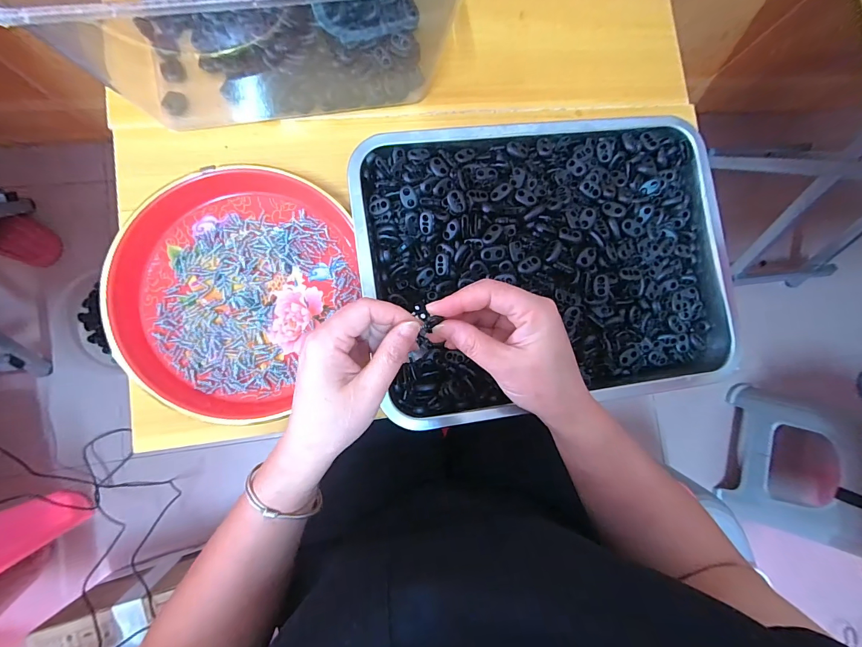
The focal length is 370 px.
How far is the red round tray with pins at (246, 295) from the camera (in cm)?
34.3
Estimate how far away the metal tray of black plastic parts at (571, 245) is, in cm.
36.5
